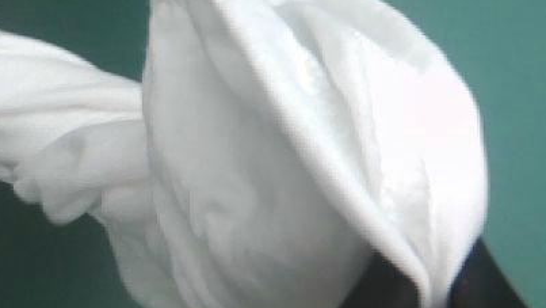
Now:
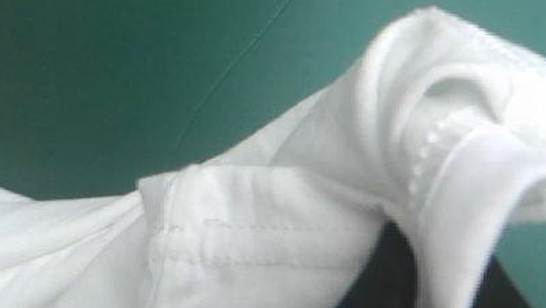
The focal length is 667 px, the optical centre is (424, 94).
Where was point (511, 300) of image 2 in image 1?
on the gripper
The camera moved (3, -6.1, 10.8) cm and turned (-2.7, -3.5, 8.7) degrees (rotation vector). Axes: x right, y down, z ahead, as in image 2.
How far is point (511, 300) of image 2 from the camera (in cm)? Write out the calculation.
Match in image 1: it moves with the camera, so can't triangulate
Estimated depth ≈ 9.2 cm
